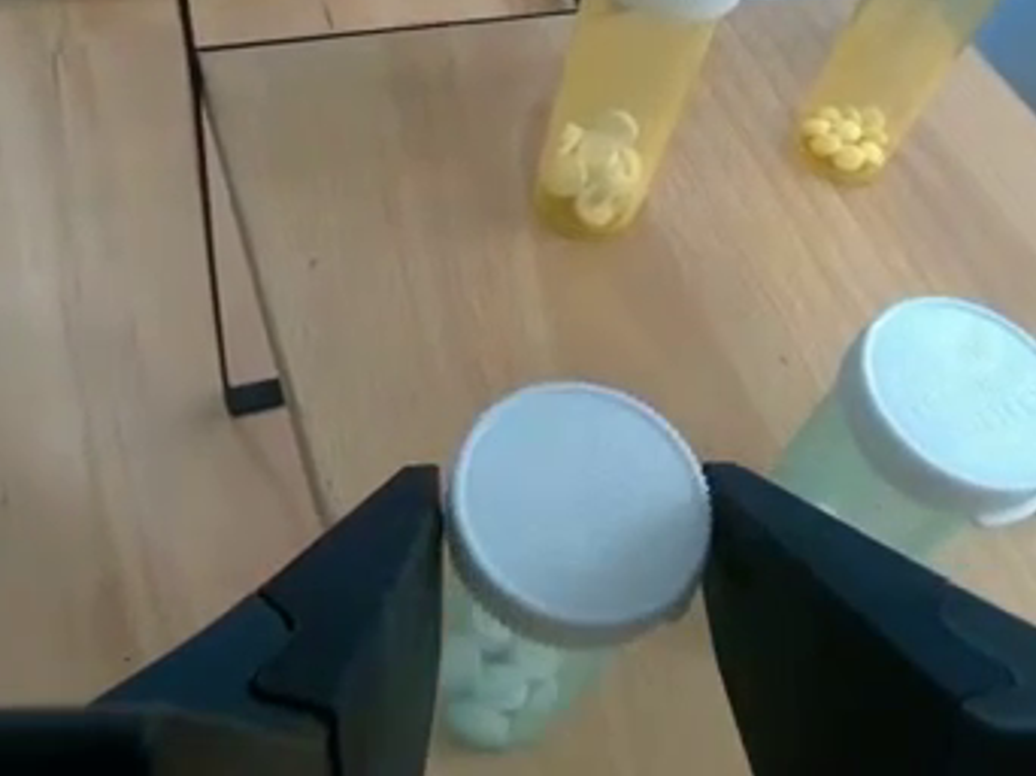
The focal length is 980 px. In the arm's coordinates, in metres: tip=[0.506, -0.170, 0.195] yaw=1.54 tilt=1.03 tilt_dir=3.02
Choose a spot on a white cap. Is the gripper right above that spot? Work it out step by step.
White cap: pixel (577, 495)
Spot straight below the gripper: (587, 500)
Gap right in the picture ≈ -0.004 m
Gap up in the picture ≈ -0.005 m
Picture right, in the arm's axes = (cos(yaw), sin(yaw)) = (cos(1.54), sin(1.54)) = (0.031, 1.000)
Picture up, in the arm's axes = (-sin(yaw), cos(yaw)) = (-1.000, 0.031)
Move = gap right × picture right + gap up × picture up = -0.004 × (0.031, 1.000) + (-0.005) × (-1.000, 0.031) = (0.005, -0.004) m
New position = tip + move = (0.506, -0.170) + (0.005, -0.004) = (0.511, -0.174) m
Distance to move = √(0.005² + (-0.004)²) = 0.006 m
Lined up (within 0.02 m)? 0.006 < 0.02, so yes
